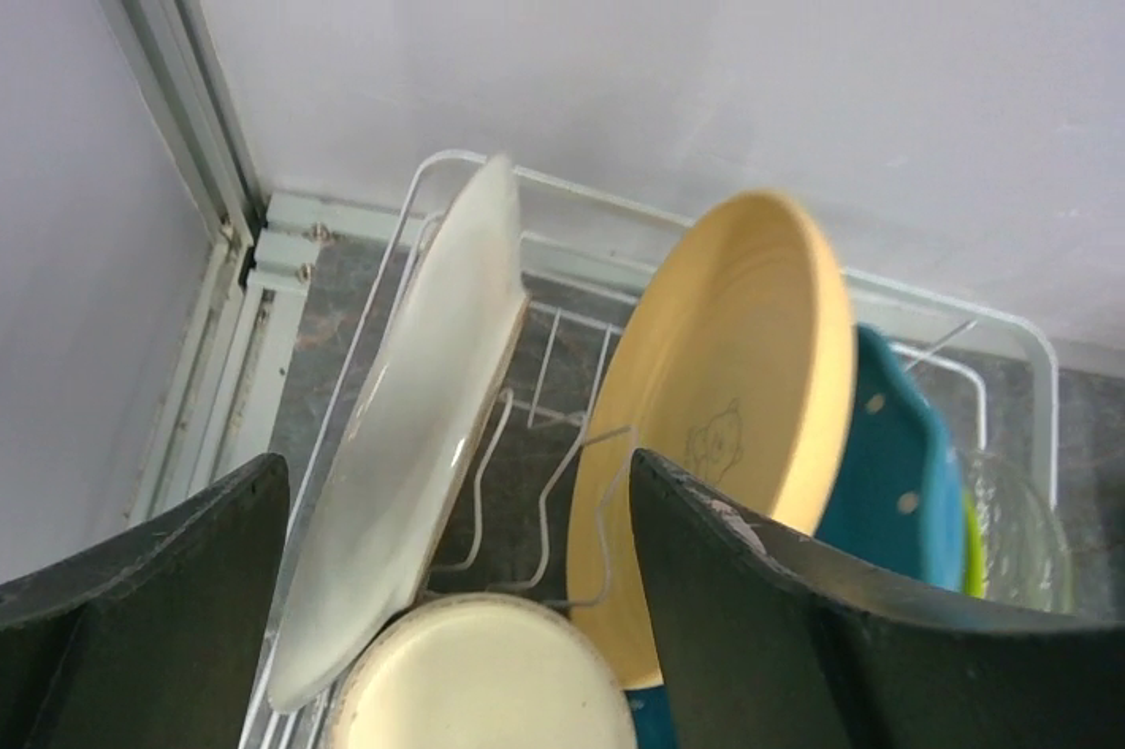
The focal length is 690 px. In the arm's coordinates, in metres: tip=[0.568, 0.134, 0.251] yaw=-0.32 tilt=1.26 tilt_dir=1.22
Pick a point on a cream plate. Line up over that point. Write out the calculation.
Cream plate: pixel (485, 684)
Spot straight below the gripper: (429, 574)
Offset right in the picture ≈ 0.016 m
Offset up in the picture ≈ -0.048 m
Picture right, in the arm's axes = (cos(yaw), sin(yaw)) = (cos(-0.32), sin(-0.32)) = (0.949, -0.315)
Picture up, in the arm's axes = (-sin(yaw), cos(yaw)) = (0.315, 0.949)
Move = offset right × picture right + offset up × picture up = 0.016 × (0.949, -0.315) + (-0.048) × (0.315, 0.949) = (0.000, -0.051) m
Goal = tip + move = (0.568, 0.134) + (0.000, -0.051) = (0.568, 0.083) m
Distance to move = √(0.000² + (-0.051)²) = 0.051 m
Lined up to begin with (within 0.02 m)? 0.051 ≥ 0.02, so no
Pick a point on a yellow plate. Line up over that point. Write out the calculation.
Yellow plate: pixel (732, 371)
Spot straight below the gripper: (429, 574)
Offset right in the picture ≈ 0.118 m
Offset up in the picture ≈ 0.067 m
Picture right, in the arm's axes = (cos(yaw), sin(yaw)) = (cos(-0.32), sin(-0.32)) = (0.949, -0.315)
Picture up, in the arm's axes = (-sin(yaw), cos(yaw)) = (0.315, 0.949)
Move = offset right × picture right + offset up × picture up = 0.118 × (0.949, -0.315) + 0.067 × (0.315, 0.949) = (0.133, 0.026) m
Goal = tip + move = (0.568, 0.134) + (0.133, 0.026) = (0.701, 0.160) m
Distance to move = √(0.133² + 0.026²) = 0.136 m
Lined up to begin with (within 0.02 m)? 0.136 ≥ 0.02, so no
